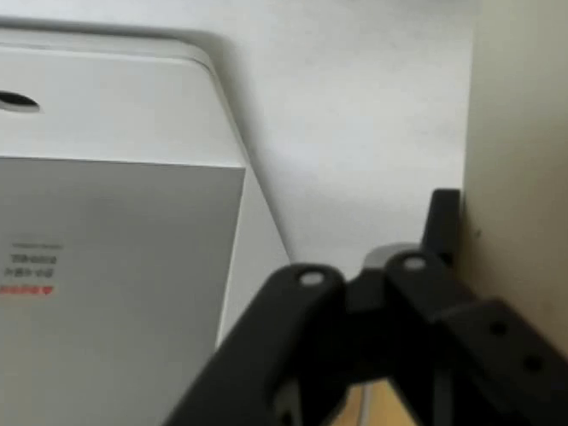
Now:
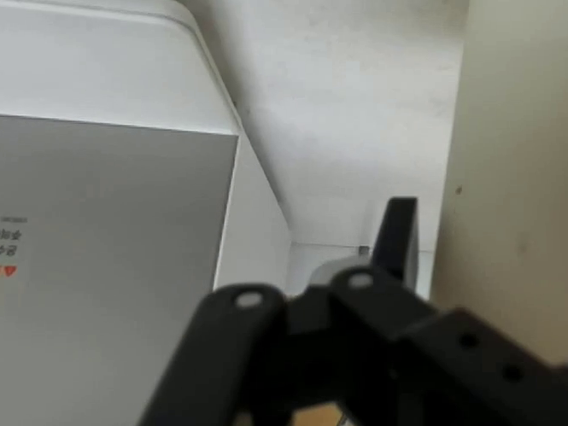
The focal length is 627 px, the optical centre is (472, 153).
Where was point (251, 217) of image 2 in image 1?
[258, 246]
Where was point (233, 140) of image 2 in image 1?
[241, 172]
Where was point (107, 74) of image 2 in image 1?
[136, 114]
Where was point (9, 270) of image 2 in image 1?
[47, 289]
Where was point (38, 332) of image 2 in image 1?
[72, 344]
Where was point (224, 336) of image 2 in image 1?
on the gripper
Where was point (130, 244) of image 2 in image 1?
[152, 265]
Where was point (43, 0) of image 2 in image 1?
[90, 49]
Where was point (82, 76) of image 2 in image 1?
[115, 116]
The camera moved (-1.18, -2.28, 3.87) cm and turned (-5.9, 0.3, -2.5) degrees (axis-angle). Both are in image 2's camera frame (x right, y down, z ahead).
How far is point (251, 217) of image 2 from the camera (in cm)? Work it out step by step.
Same point in image 1: (258, 246)
Lens distortion: small
Without the rotation = (258, 246) rotated by (5.9, -0.3, 2.5) degrees = (254, 172)
Disparity in y = 172 - 217 = -45 px
Pixels from centre = 172 - 153 = 19 px
Depth = (focal length * move down - pixels from centre * move ahead) / disparity = (627 * (-2.28) - 19 * 3.87) / (-45) = (-1429.56 - 73.53) / (-45) = -1503.09 / (-45) = 33.4 cm
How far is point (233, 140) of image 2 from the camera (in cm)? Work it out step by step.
Same point in image 1: (241, 172)
Lens distortion: small
Without the rotation = (241, 172) rotated by (5.9, -0.3, 2.5) degrees = (237, 97)
Disparity in y = 97 - 140 = -43 px
Pixels from centre = 97 - 153 = -56 px
Depth = (focal length * move down - pixels from centre * move ahead) / disparity = (627 * (-2.28) - (-56) * 3.87) / (-43) = (-1429.56 - (-216.72)) / (-43) = -1212.84 / (-43) = 28.2 cm
